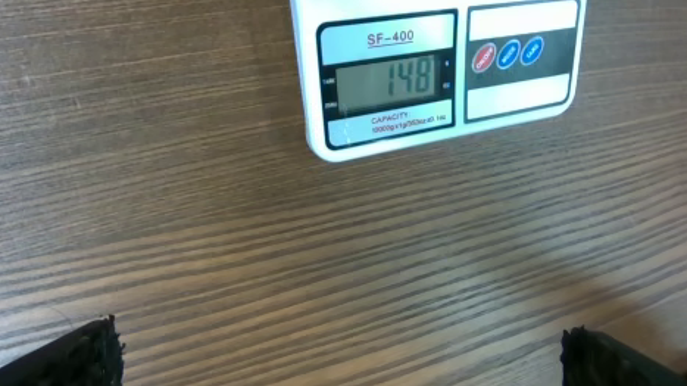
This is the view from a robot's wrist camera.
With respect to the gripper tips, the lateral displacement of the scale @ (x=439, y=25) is 38 millimeters to the right.
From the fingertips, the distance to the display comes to 142 millimeters.
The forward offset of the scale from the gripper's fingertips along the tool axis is 152 millimeters.
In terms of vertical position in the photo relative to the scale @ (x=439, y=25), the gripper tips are further down.
